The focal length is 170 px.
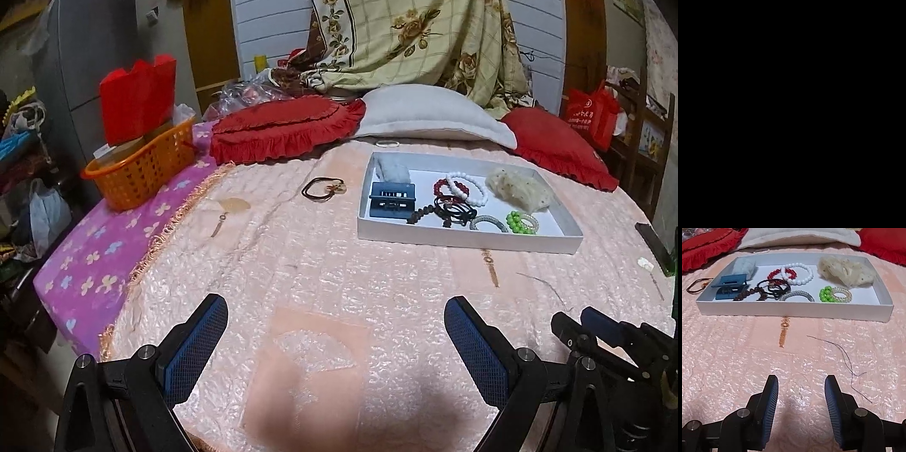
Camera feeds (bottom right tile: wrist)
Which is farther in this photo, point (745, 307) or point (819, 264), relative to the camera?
point (819, 264)

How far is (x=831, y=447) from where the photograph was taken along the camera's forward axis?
136 mm

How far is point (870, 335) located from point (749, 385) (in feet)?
0.582

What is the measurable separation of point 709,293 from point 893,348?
341 millimetres

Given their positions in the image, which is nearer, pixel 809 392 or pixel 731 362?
pixel 809 392

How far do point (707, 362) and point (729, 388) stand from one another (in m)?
0.058

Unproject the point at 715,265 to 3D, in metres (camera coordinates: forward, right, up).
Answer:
(0.423, -0.230, 0.214)

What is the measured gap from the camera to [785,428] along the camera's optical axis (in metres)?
0.153

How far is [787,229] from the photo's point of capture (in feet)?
1.481

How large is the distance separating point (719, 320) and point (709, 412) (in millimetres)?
162

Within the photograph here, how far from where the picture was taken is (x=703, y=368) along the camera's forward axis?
20.8 cm

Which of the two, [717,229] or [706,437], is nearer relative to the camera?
[706,437]

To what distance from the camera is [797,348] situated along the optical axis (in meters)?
0.221

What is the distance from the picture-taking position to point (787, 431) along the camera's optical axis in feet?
0.494

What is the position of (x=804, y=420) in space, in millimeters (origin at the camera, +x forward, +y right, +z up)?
(157, 10, -81)

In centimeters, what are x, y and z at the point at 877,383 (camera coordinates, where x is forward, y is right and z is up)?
(17.7, 9.7, -5.1)

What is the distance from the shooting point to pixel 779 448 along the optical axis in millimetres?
139

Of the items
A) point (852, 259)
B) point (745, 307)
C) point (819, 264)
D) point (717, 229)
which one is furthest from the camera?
point (717, 229)

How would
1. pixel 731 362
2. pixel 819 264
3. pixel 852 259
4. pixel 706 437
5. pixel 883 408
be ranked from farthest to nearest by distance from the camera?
pixel 852 259, pixel 819 264, pixel 731 362, pixel 883 408, pixel 706 437

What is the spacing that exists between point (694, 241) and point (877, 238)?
24.81 inches

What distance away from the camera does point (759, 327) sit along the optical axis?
0.831 feet

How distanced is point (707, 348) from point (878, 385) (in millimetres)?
237

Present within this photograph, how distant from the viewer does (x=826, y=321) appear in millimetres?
254
